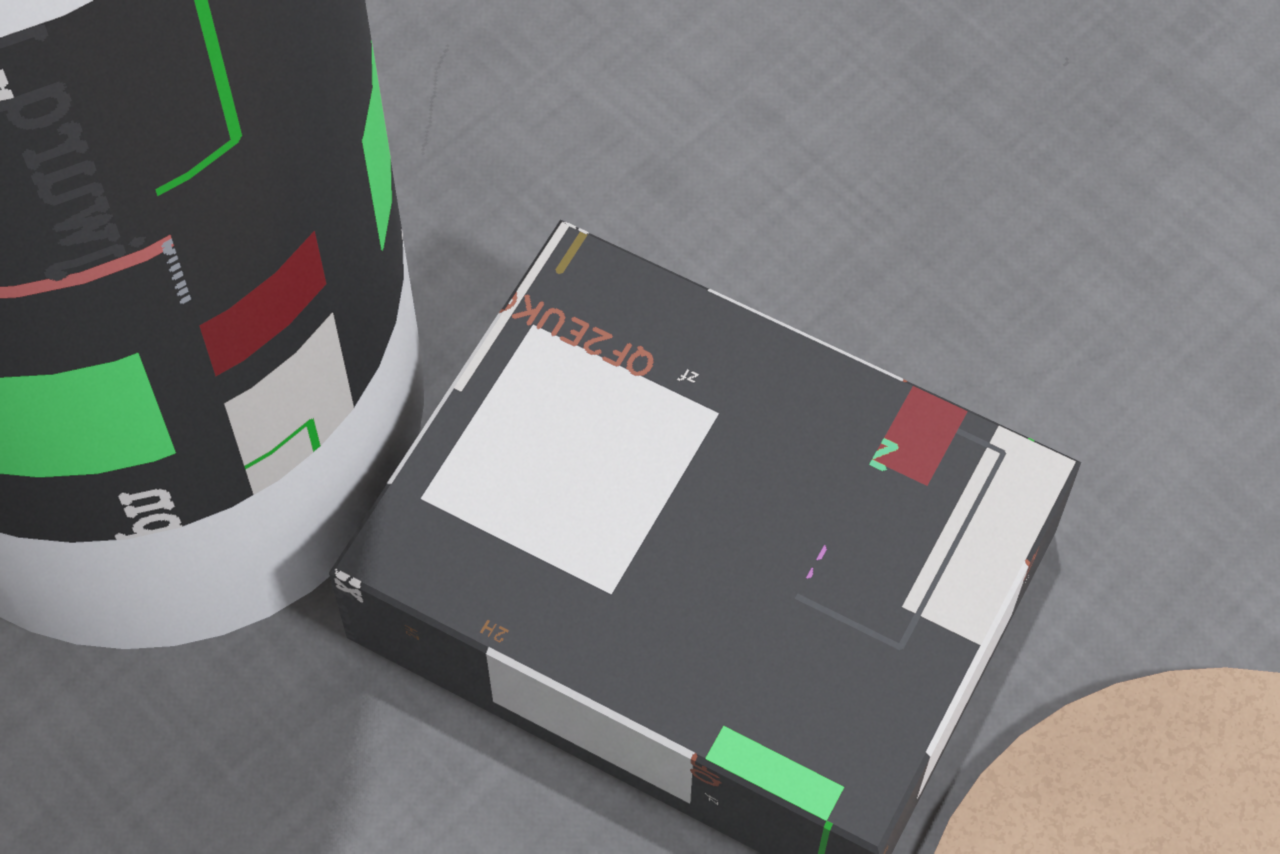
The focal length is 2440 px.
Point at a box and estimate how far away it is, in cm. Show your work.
Location: (704, 552)
Endpoints: (435, 410), (976, 686)
Span in the image = sqrt((976 - 435)^2 + (686 - 410)^2) = 607 px
True span ≈ 9.0 cm
Distance = focal length * true span / span in the image = 2440 * 9.0 / 607 = 36.2 cm
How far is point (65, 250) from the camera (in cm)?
27.7
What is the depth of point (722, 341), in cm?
37.4
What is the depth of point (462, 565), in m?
0.356
